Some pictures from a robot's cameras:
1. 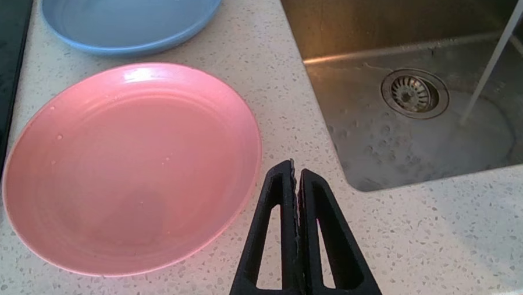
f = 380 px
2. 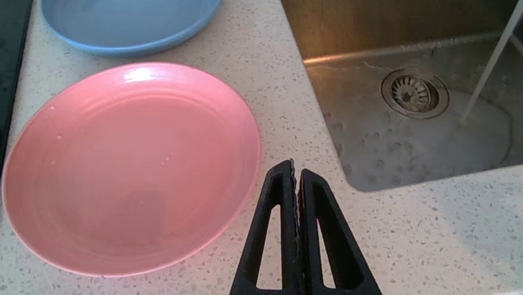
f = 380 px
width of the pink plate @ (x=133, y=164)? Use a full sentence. The pink plate @ (x=133, y=164) has a width of 19.8 cm.
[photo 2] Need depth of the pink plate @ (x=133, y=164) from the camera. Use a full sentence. The depth of the pink plate @ (x=133, y=164) is 31.7 cm.
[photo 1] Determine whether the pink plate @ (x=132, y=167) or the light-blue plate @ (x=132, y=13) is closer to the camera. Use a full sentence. Looking at the pink plate @ (x=132, y=167) and the light-blue plate @ (x=132, y=13), the camera sits closer to the pink plate.
